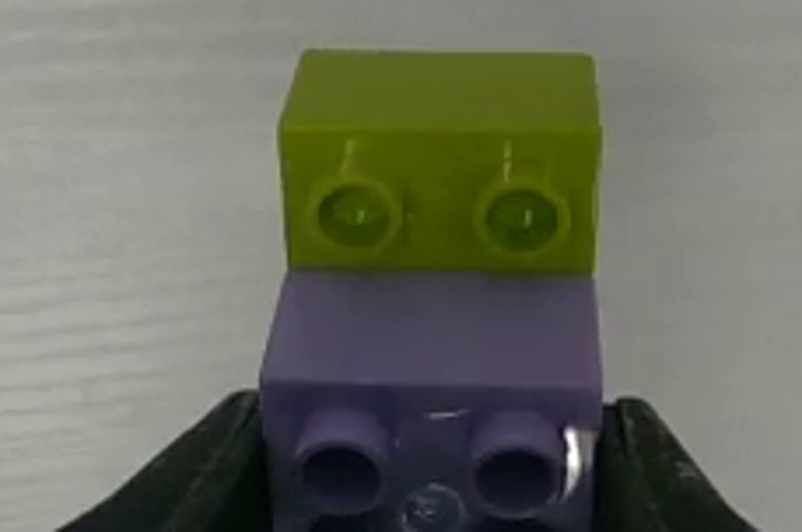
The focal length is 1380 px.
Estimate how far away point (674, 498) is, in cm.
11.1
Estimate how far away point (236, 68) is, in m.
0.204
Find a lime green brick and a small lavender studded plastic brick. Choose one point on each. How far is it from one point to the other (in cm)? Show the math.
Lime green brick: at (443, 159), depth ≈ 13.2 cm
Small lavender studded plastic brick: at (432, 505), depth ≈ 12.7 cm
Offset in the image plane ≈ 3.3 cm
Depth offset = 13.2 - 12.7 = 0.5 cm
Total distance = √(offset in the image plane² + depth offset²) = √(3.3² + 0.5²) = 3.3 cm
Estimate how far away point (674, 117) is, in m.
0.213
